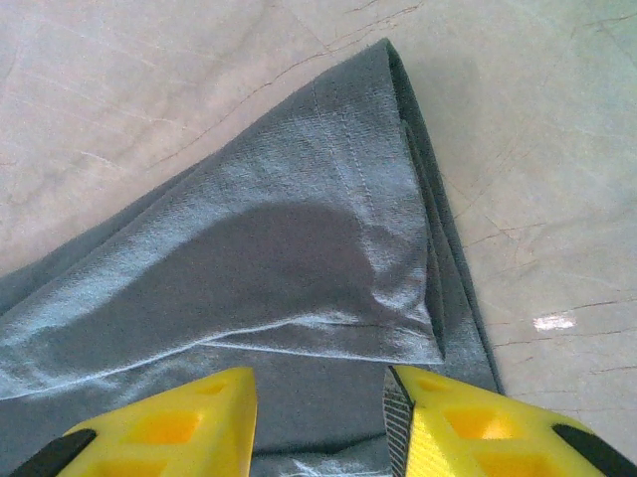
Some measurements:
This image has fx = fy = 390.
**Question:** Work out how far the surface at (186, 166) is from the surface at (377, 239).
**Answer:** about 7.9 cm

**Question:** So how far away from us is the surface at (466, 278) in this picture?
**Answer:** about 13.8 cm

**Question:** Between the surface at (466, 278) and the surface at (47, 86), how far is it?
**Answer:** about 18.0 cm

**Question:** What's the camera's distance to the surface at (25, 375)?
**Answer:** about 18.0 cm

**Question:** What's the distance to the surface at (47, 86) from the camera position?
**Answer:** about 15.7 cm

